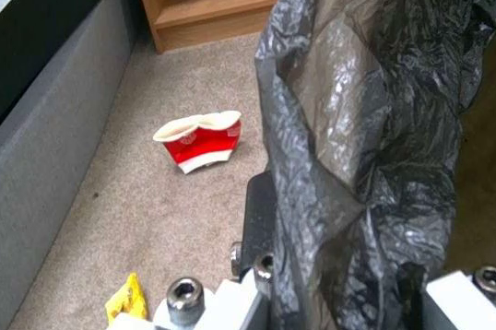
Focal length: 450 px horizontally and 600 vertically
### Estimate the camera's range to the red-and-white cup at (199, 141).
around 33.1 inches

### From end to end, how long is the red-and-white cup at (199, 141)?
around 5.4 inches

